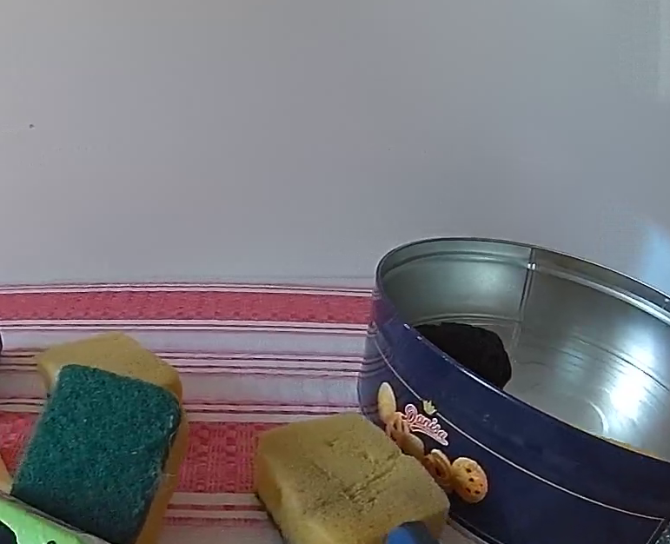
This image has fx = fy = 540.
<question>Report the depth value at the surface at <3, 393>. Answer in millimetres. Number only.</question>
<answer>251</answer>
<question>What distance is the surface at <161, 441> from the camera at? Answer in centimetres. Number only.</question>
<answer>16.9</answer>
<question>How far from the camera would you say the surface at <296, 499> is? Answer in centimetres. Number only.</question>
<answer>17.5</answer>
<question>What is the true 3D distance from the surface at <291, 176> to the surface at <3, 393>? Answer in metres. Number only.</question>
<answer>0.276</answer>
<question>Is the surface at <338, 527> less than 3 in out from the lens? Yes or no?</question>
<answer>no</answer>
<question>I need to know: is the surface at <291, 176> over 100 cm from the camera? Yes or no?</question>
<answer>no</answer>
